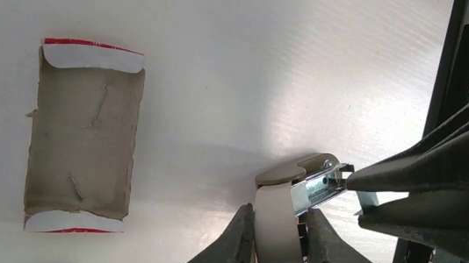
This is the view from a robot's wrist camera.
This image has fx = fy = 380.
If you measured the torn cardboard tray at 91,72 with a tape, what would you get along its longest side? 78 mm
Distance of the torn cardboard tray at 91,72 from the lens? 158 mm
